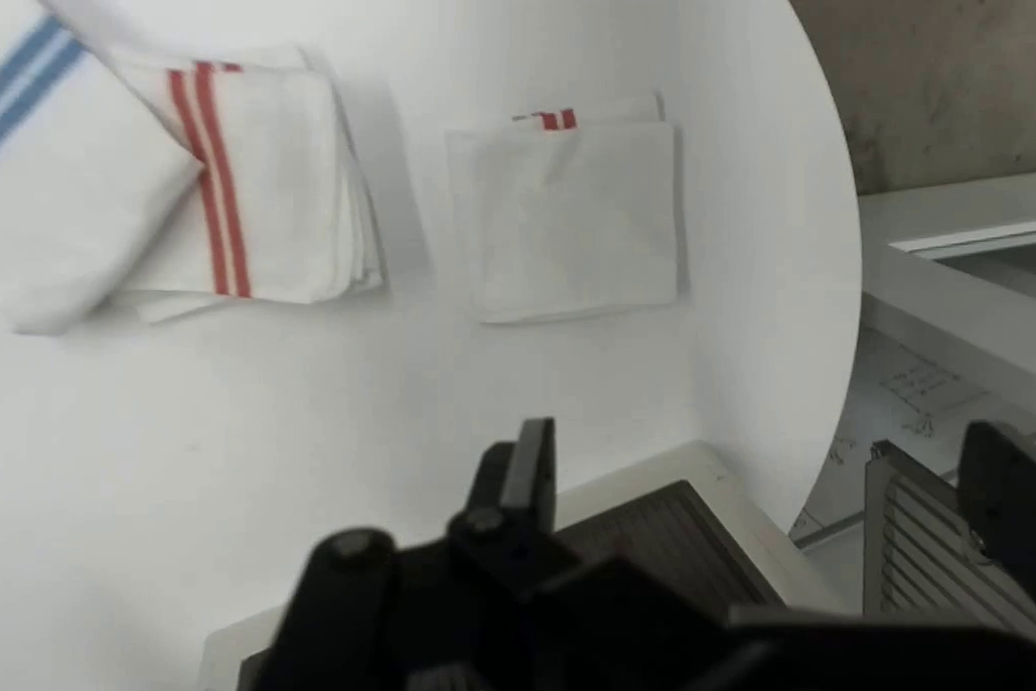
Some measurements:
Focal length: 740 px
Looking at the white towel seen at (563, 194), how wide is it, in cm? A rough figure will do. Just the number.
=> 17
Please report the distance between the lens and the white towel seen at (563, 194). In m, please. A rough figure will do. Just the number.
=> 0.55
